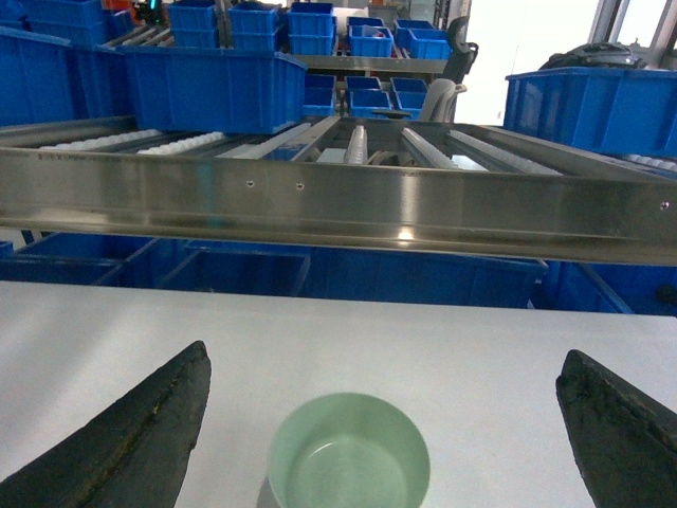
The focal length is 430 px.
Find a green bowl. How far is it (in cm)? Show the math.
Location: (346, 450)
Endpoints: (271, 450), (426, 450)
Apparent span = 426 - 271 = 155 px
Physical span ≈ 12.3 cm
Distance = focal length * physical span / apparent span = 430 * 12.3 / 155 = 34.1 cm
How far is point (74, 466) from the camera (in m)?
0.06
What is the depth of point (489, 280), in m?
0.84
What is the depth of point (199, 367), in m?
0.09
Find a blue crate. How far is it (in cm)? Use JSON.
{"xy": [259, 85], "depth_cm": 90.9}
